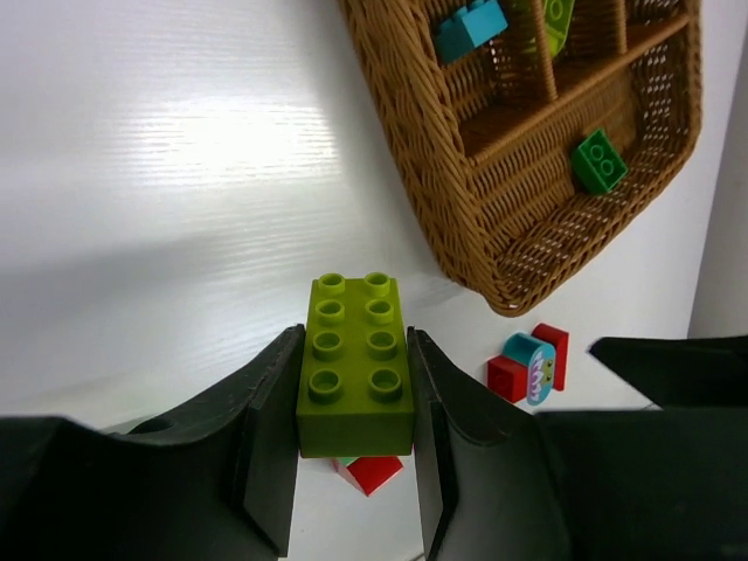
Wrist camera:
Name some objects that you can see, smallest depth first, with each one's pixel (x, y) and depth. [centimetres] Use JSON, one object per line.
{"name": "teal toy block", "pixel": [472, 26], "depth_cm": 27.6}
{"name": "brown wicker basket", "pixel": [480, 144], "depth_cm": 28.5}
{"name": "red toy block", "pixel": [367, 475], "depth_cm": 31.5}
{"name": "teal toy block", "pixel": [596, 163], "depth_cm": 39.8}
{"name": "red toy block", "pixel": [506, 378], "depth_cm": 40.9}
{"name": "teal toy block", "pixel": [539, 357], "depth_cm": 41.4}
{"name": "red toy block", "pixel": [558, 338], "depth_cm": 43.1}

